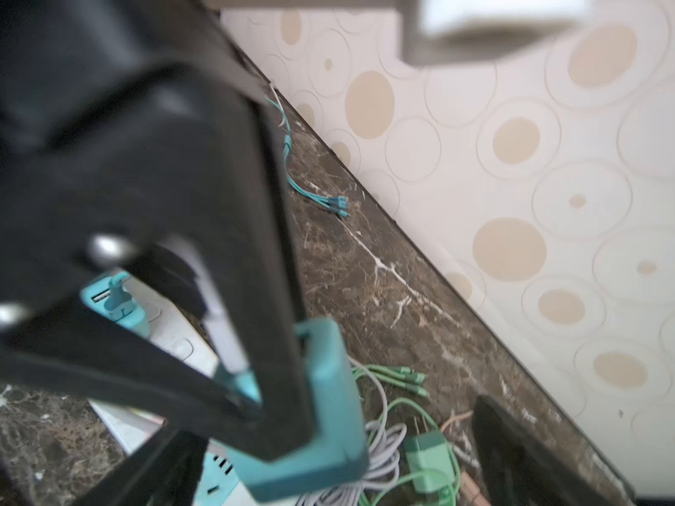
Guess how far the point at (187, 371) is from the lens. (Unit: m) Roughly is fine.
0.07m.

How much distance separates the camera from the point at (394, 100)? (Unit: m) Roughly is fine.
0.48m.

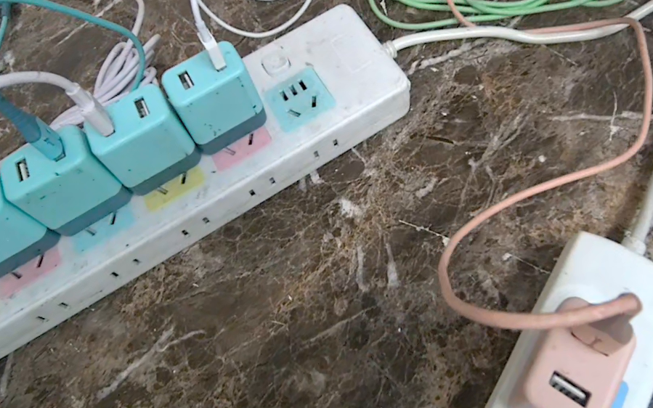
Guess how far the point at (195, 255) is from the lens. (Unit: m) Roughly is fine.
0.29m.

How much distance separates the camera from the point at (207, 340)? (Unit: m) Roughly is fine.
0.27m.

